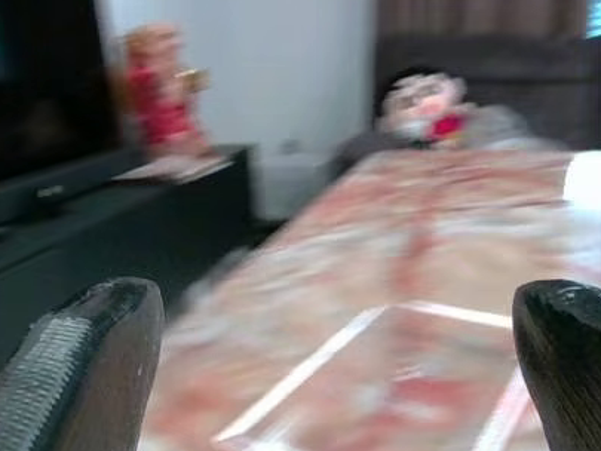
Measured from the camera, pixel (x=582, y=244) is 20.6 inches away.
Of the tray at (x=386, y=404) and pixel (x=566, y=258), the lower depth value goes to the tray at (x=386, y=404).
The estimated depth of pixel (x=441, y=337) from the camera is 14.8 inches.
